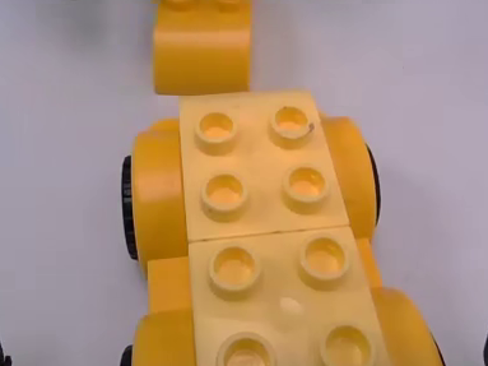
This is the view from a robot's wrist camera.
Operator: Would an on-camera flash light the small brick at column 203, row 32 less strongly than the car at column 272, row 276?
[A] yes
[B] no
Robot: A
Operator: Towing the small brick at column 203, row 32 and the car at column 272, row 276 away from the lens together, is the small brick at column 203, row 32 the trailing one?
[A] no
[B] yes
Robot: A
